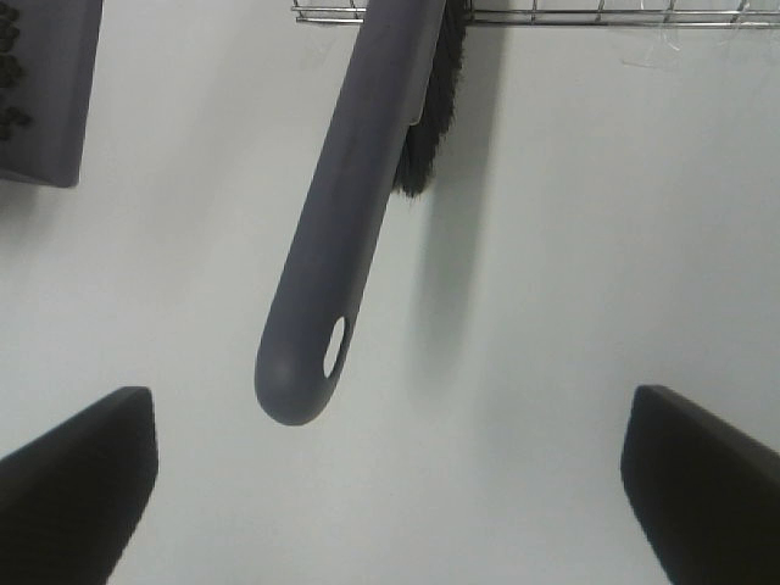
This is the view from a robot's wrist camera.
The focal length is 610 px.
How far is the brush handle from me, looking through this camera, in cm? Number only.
21.7
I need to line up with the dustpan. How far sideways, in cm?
left: 22.6
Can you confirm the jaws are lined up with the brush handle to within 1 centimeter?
No
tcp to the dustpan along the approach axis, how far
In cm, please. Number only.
33.5
